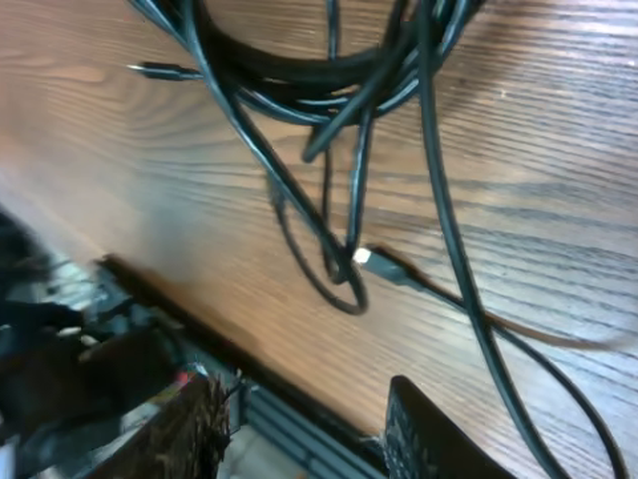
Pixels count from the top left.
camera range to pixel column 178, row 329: 384 mm.
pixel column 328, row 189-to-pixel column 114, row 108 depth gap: 126 mm.
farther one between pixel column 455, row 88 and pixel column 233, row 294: Pixel column 233, row 294.
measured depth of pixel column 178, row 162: 342 mm.
